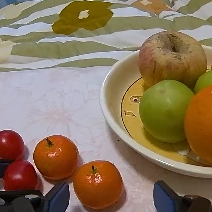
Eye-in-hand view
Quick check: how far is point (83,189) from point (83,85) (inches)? Approximately 6 inches.
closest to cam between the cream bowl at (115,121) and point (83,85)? The cream bowl at (115,121).
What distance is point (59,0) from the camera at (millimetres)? Approximately 1043 millimetres.
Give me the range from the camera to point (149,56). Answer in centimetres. Approximately 23 centimetres.
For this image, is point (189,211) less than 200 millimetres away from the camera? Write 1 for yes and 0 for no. 1
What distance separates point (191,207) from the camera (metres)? Approximately 0.08 metres.
